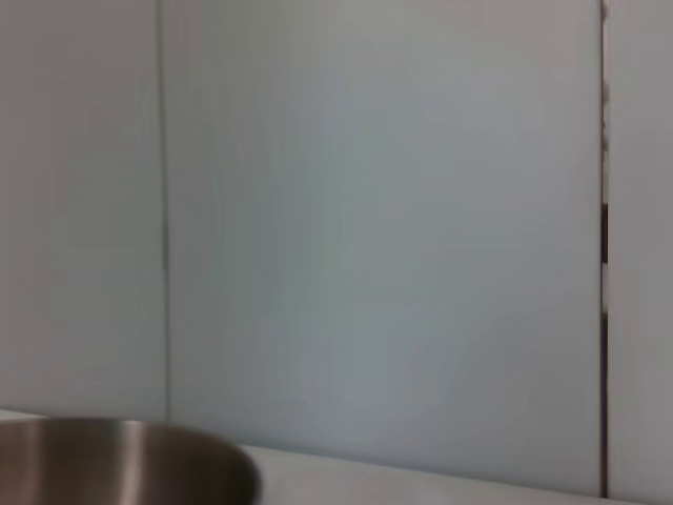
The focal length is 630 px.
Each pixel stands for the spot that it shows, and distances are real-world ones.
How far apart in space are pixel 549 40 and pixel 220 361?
16.42 inches

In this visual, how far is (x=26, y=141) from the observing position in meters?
0.670

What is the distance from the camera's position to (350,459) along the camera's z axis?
578mm

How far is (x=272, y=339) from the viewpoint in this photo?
609 millimetres

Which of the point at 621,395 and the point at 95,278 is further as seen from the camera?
the point at 95,278

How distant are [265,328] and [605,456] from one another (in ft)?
1.021

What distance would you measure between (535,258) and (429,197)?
97 millimetres

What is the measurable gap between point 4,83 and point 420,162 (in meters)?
0.451

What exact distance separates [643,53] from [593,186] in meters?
0.096

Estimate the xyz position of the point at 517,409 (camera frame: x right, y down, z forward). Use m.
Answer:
(0.138, 0.123, 0.507)

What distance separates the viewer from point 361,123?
1.782 ft

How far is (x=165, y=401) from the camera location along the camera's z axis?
0.666m

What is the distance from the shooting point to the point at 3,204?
2.234 feet

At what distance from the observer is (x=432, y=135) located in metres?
0.516

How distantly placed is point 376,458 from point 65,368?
35.0cm

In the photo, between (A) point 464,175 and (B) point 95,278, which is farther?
(B) point 95,278

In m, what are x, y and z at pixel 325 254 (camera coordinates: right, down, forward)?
(-0.016, 0.000, 0.573)

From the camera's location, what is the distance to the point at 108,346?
67.2cm

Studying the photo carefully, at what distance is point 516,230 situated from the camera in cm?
49.4

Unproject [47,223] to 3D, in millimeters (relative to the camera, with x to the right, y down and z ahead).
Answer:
(-310, -32, 673)

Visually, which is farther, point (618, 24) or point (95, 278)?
point (95, 278)
